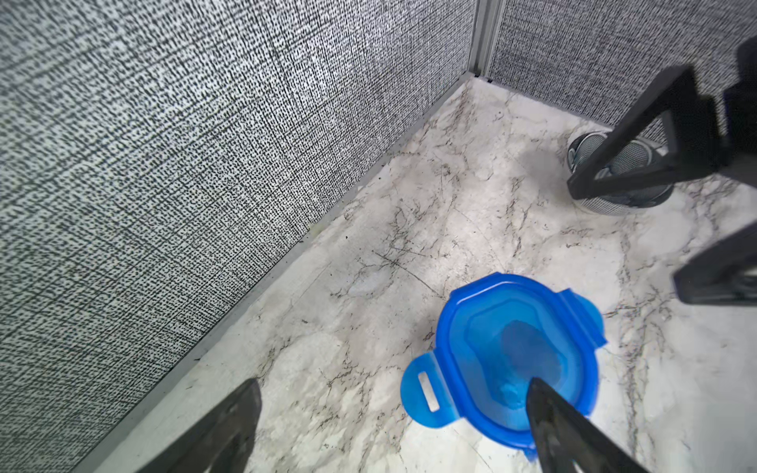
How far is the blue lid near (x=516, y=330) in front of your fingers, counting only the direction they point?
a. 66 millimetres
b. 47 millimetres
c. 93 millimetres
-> b
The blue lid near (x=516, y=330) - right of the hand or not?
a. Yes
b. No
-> a
